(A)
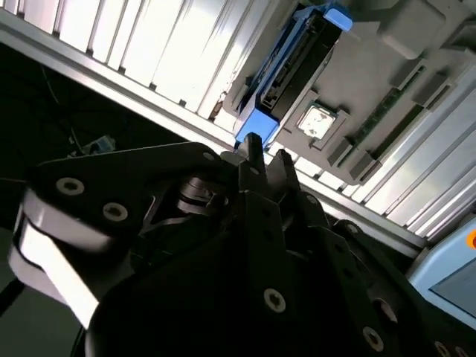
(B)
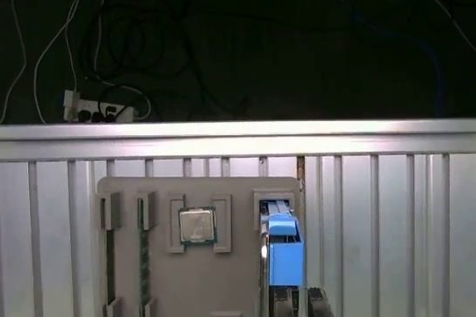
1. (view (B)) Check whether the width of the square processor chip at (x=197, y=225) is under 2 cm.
nope
